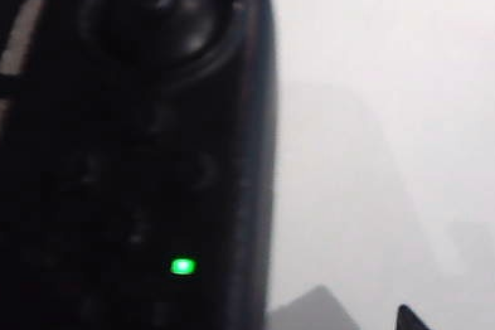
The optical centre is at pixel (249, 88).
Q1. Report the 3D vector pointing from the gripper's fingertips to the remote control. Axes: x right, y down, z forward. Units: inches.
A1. -1.5, -1.7, 0.7

